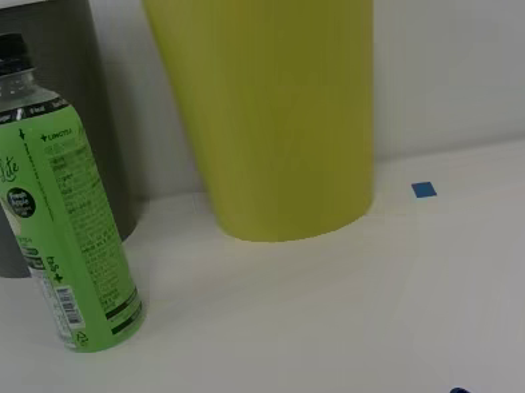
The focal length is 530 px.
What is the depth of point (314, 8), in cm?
37.8
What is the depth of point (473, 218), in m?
0.443
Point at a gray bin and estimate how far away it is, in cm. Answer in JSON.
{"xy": [63, 47], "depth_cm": 44.0}
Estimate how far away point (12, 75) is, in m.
0.297
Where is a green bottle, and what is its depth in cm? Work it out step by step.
Pixel: (42, 163)
Edges: (4, 209), (97, 172)
Apparent span = sqrt((97 - 4)^2 + (209 - 172)^2) = 100 px
Actual span ≈ 6.1 cm
Depth = focal length * actual span / apparent span = 530 * 6.1 / 100 = 32.3 cm
